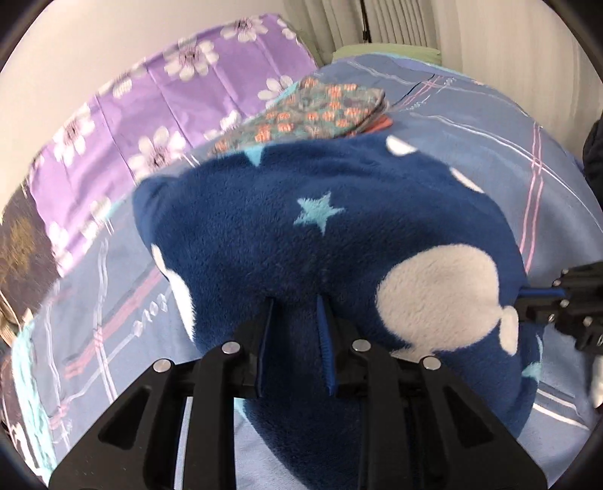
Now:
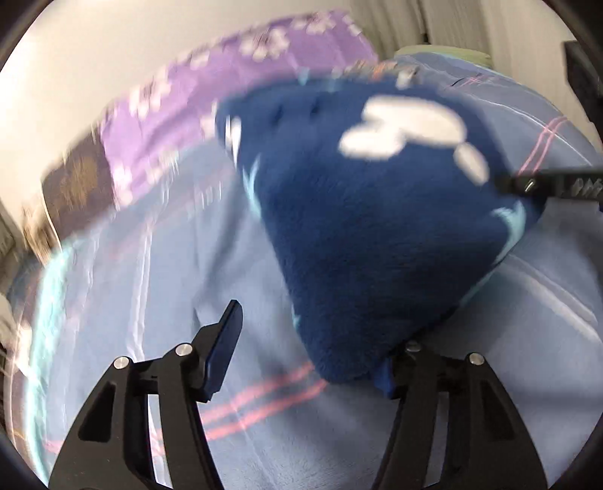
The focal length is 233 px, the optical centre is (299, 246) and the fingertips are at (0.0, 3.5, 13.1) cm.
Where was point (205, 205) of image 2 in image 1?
[150, 315]
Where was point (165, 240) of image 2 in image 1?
[121, 357]
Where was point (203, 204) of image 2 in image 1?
[148, 314]
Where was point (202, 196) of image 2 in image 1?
[144, 303]
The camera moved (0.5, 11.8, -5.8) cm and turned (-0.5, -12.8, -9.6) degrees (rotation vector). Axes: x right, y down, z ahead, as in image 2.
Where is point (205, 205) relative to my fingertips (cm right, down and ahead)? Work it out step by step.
In image 1: (150, 315)
Lens distortion: too large to triangulate
Depth ~ 29.7 cm
Right of the camera ~ -12.9 cm
Down from the camera ~ -5.5 cm
From the fingertips = (right, down, depth) - fingertips = (-12.9, -5.5, 29.7) - (0.0, 3.5, 13.1) = (-12.9, -9.0, 16.6) cm
Would closing now pinch that exact spot? no
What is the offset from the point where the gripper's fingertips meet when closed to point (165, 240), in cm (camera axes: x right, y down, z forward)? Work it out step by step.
In image 1: (121, 357)
Lens distortion: too large to triangulate
Depth ~ 28.3 cm
Right of the camera ~ -18.5 cm
Down from the camera ~ -0.8 cm
From the fingertips = (right, down, depth) - fingertips = (-18.5, -0.8, 28.3) - (0.0, 3.5, 13.1) = (-18.5, -4.3, 15.2) cm
Would closing now pinch that exact spot? no
